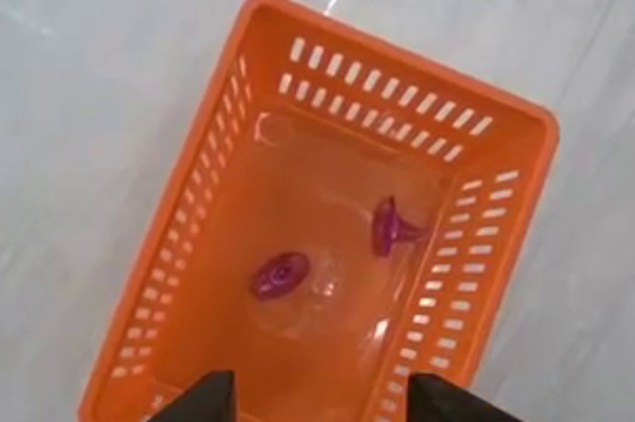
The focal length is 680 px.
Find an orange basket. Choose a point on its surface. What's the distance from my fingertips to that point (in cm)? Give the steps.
Where the fingertips would meet: at (325, 403), depth ≈ 11.0 cm
Orange basket: at (337, 127), depth ≈ 27.2 cm
Forward = object depth - fingertip depth = 27.2 - 11.0 = 16.2 cm
Right of the fingertips ≈ 2.0 cm
Down from the fingertips ≈ -8.2 cm
Straight-line distance = sqrt(forward^2 + right^2 + down^2) = sqrt(16.2^2 + 2.0^2 + (-8.2)^2) = 18.3 cm
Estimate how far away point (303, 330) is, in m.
0.271
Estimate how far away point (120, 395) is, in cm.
23.4
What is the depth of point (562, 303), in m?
0.282
